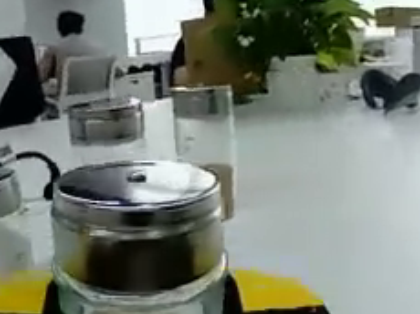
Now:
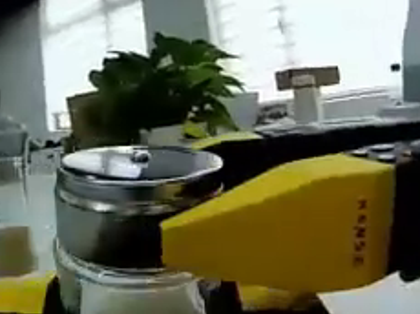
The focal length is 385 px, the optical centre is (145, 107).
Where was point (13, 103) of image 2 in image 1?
[96, 28]
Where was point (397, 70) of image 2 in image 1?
out of view
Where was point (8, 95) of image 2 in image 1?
[91, 21]
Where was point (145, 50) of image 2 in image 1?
out of view
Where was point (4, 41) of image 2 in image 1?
out of view
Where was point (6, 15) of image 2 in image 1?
out of view
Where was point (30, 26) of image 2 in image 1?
out of view
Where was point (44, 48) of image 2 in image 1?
out of view
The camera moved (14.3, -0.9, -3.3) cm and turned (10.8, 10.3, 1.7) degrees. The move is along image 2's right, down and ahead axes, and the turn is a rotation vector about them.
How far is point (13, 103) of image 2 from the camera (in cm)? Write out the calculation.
Match in image 1: (96, 28)
Lens distortion: too large to triangulate
Estimated depth ≈ 494.2 cm
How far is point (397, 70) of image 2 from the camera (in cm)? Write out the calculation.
Match in image 1: out of view, so can't triangulate
Estimated depth ≈ 87.2 cm
